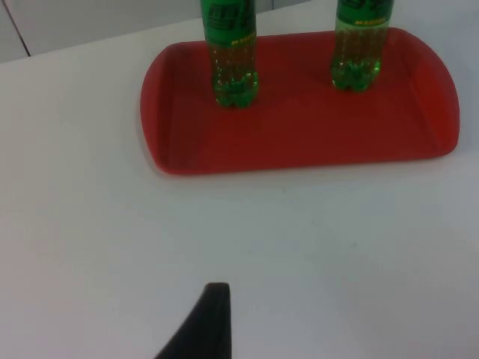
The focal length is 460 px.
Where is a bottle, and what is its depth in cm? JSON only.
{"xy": [228, 19], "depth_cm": 49.1}
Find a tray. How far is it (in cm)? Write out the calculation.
Location: (303, 123)
Endpoints: (141, 111), (455, 90)
Size in pixels = sqrt((455 - 141)^2 + (111 - 90)^2) = 315 px
Actual size: about 37.7 cm
Depth = focal length * actual size / size in pixels = 460 * 37.7 / 315 = 55.1 cm
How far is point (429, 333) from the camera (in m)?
0.40
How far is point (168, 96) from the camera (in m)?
0.60
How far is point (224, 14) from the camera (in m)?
0.49
